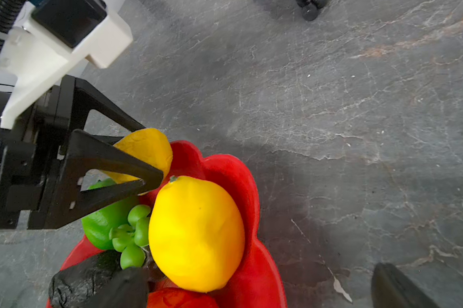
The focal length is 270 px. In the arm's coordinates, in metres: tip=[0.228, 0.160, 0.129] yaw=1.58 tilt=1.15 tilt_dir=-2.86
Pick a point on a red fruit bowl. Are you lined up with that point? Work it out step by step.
Red fruit bowl: pixel (251, 299)
Where the gripper would land if lowered straight down: (349, 299)
Gap right in the picture ≈ -0.072 m
Gap up in the picture ≈ 0.003 m
Picture right, in the arm's axes = (cos(yaw), sin(yaw)) = (cos(1.58), sin(1.58)) = (-0.009, 1.000)
Picture up, in the arm's axes = (-sin(yaw), cos(yaw)) = (-1.000, -0.009)
Move = gap right · picture right + gap up · picture up = -0.072 · (-0.009, 1.000) + 0.003 · (-1.000, -0.009) = (-0.002, -0.072) m
Target = tip + move = (0.228, 0.160) + (-0.002, -0.072) = (0.226, 0.088) m
Distance to move = √((-0.002)² + (-0.072)²) = 0.072 m
Lined up (within 0.02 m)? 0.072 ≥ 0.02, so no
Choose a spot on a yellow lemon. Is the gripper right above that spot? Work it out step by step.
Yellow lemon: pixel (197, 228)
Where the gripper would land if lowered straight down: (349, 299)
Gap right in the picture ≈ -0.077 m
Gap up in the picture ≈ 0.039 m
Picture right, in the arm's axes = (cos(yaw), sin(yaw)) = (cos(1.58), sin(1.58)) = (-0.009, 1.000)
Picture up, in the arm's axes = (-sin(yaw), cos(yaw)) = (-1.000, -0.009)
Move = gap right · picture right + gap up · picture up = -0.077 · (-0.009, 1.000) + 0.039 · (-1.000, -0.009) = (-0.038, -0.077) m
Target = tip + move = (0.228, 0.160) + (-0.038, -0.077) = (0.190, 0.083) m
Distance to move = √((-0.038)² + (-0.077)²) = 0.086 m
Lined up (within 0.02 m)? 0.086 ≥ 0.02, so no
